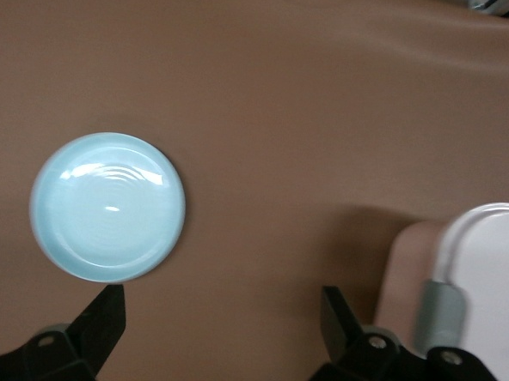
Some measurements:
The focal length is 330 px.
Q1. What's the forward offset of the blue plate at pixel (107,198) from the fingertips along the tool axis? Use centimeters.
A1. The blue plate at pixel (107,198) is 26.3 cm ahead.

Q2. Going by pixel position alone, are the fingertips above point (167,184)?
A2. No.

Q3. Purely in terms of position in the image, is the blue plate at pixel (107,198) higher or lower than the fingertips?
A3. The blue plate at pixel (107,198) is higher in the image.

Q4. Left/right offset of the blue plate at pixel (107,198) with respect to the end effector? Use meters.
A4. It comes to 0.164 m left.

